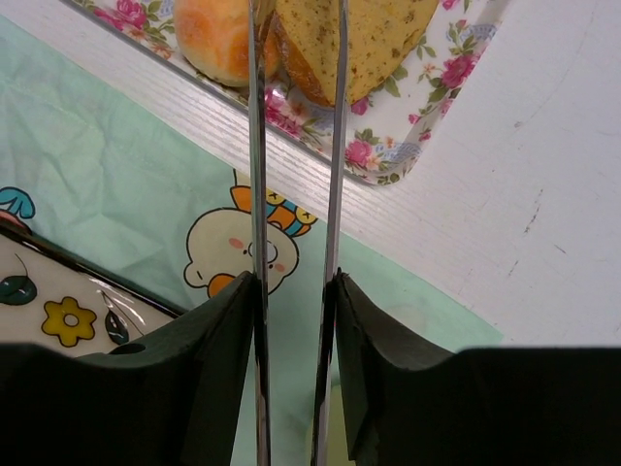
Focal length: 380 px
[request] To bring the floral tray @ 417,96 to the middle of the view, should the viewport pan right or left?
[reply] right
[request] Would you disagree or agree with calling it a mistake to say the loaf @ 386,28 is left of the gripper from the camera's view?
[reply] agree
